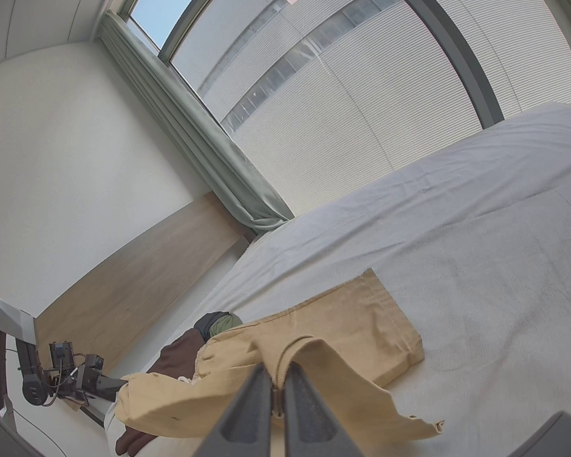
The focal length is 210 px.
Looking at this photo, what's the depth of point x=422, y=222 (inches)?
About 17.8 inches.
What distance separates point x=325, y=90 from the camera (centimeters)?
Somewhere near 105.1 centimeters.
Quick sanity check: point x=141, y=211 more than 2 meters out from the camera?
no
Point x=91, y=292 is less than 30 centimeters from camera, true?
no
